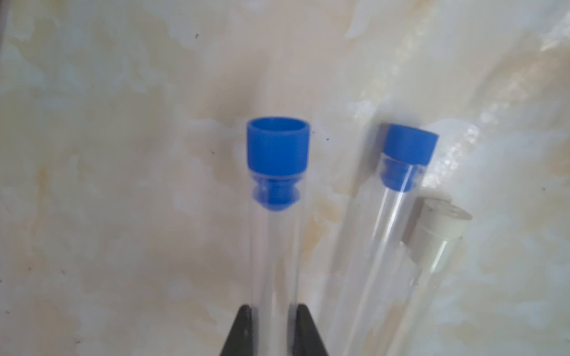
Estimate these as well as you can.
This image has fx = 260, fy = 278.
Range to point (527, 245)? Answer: 4.2 in
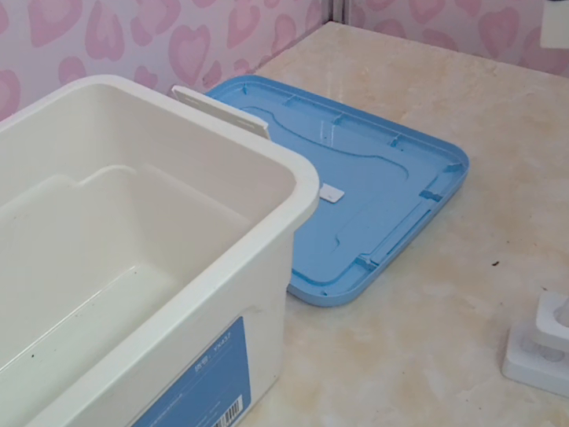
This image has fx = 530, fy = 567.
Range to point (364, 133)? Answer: 24.5 in
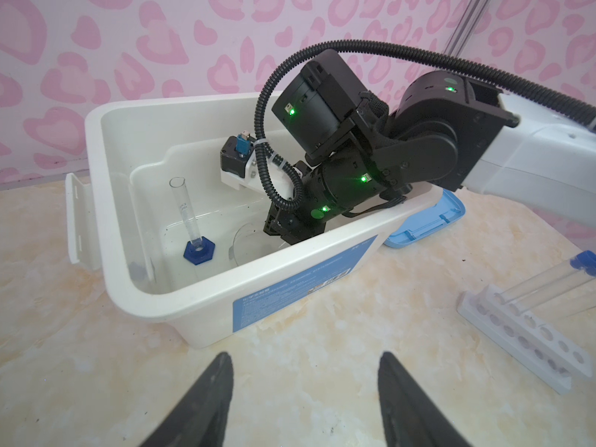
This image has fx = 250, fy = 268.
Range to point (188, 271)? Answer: 13.6 in
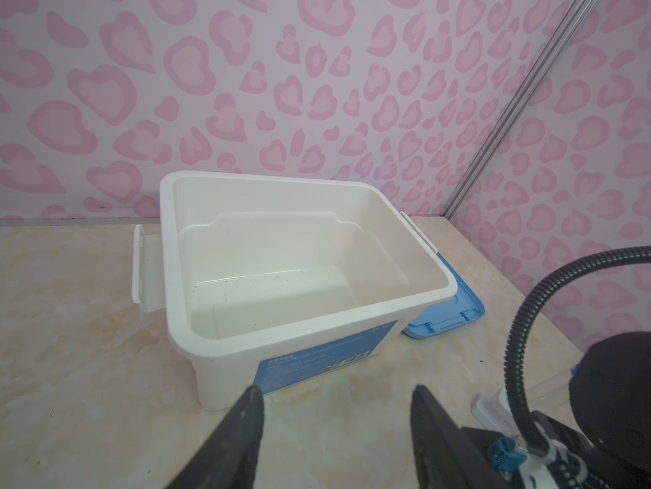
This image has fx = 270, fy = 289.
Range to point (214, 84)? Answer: 17.4 in
